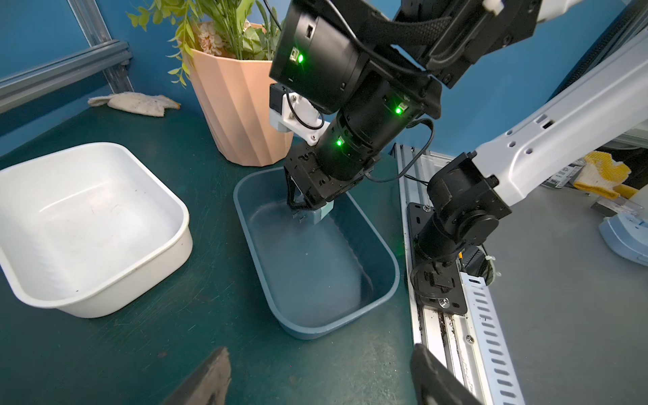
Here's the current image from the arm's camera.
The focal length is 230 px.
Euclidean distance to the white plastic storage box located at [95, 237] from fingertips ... 15 in
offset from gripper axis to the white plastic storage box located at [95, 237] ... left by 12 in / down by 3 in
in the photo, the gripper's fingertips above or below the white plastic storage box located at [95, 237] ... below
